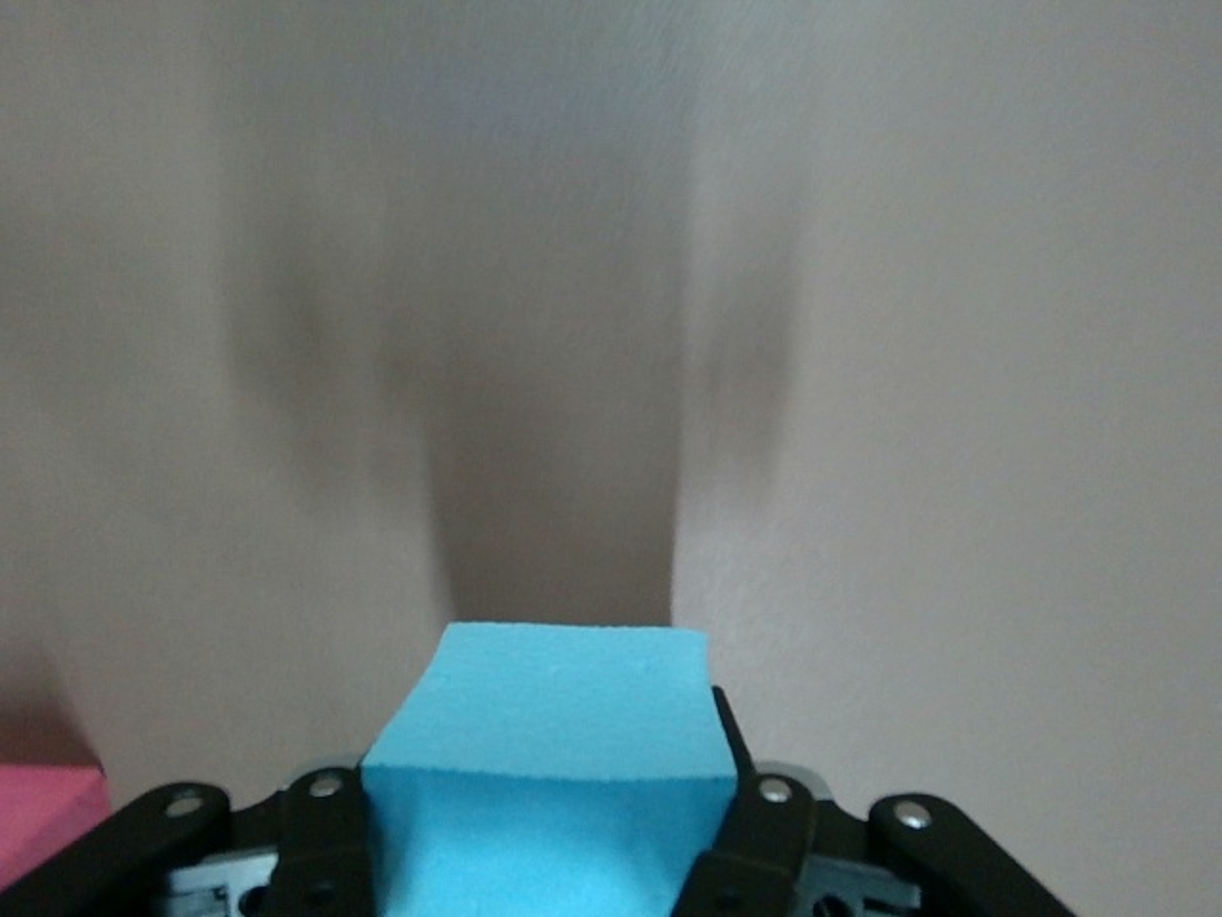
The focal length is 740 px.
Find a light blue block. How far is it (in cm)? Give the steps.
Position in the image: (548, 774)
Edges: (363, 770), (734, 770)
Apparent size = 734 - 363 = 371 px
Physical size: about 5.9 cm
Depth = focal length * physical size / apparent size = 740 * 5.9 / 371 = 11.8 cm
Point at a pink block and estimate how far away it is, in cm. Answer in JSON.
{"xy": [48, 803], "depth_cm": 20.7}
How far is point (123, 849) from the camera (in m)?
0.098
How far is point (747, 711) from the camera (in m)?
0.217
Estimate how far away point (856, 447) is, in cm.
19.8
